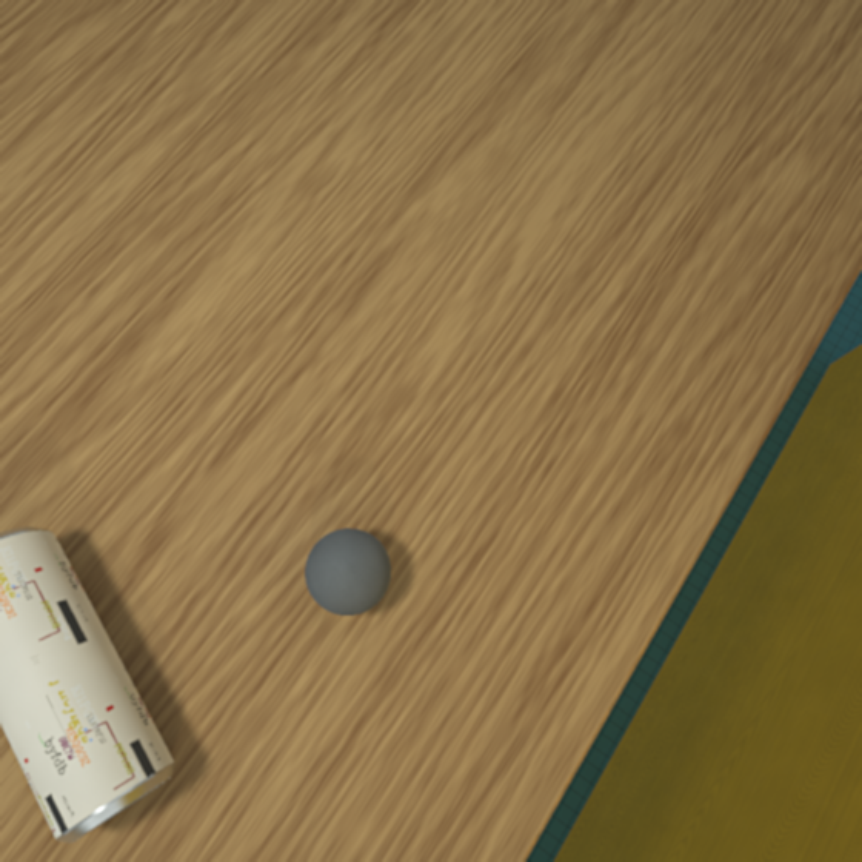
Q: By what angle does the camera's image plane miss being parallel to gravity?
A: 73 deg
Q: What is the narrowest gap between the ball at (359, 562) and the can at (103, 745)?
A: 9.0cm
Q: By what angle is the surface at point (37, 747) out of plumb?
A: 68 deg
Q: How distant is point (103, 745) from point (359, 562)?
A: 13.1cm
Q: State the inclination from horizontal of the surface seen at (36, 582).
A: 40 deg
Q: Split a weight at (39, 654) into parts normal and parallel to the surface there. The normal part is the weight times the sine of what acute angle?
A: 75 deg
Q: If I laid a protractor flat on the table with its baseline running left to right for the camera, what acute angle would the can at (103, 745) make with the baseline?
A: 57 deg
